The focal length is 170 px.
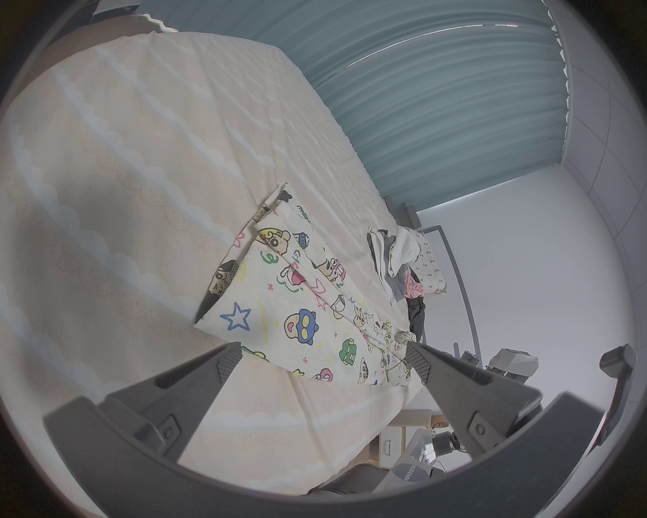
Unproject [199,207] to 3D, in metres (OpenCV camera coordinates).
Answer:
(-0.117, -0.048, 0.141)

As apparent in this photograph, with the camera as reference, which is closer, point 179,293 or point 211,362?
point 211,362

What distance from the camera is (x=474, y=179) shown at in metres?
1.40

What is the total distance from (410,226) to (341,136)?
1.32 meters

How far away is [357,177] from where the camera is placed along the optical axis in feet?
2.61

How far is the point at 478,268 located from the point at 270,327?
182.4 centimetres

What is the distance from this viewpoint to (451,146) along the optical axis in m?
1.15

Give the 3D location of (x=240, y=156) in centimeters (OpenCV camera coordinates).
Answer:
(-11.1, -13.8, 20.2)

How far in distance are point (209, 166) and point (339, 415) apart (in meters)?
0.38

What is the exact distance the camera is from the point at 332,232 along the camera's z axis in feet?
1.22

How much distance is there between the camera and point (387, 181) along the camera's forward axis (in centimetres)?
159.1

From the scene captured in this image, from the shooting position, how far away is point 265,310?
0.505 ft

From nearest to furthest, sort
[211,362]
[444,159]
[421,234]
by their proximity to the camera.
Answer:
[211,362] < [444,159] < [421,234]

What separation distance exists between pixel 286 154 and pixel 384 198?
174.4 centimetres

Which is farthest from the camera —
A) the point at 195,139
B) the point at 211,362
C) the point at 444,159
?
the point at 444,159

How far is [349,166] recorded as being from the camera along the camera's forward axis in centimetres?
74.0

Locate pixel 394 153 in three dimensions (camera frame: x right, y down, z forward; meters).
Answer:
(0.614, -0.910, 1.311)

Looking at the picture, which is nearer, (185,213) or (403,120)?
(185,213)

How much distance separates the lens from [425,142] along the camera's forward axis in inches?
46.25

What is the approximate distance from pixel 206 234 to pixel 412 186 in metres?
1.95

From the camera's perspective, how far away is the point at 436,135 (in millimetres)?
1096

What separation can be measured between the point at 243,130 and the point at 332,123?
31.37 inches

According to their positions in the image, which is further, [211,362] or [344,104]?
[344,104]
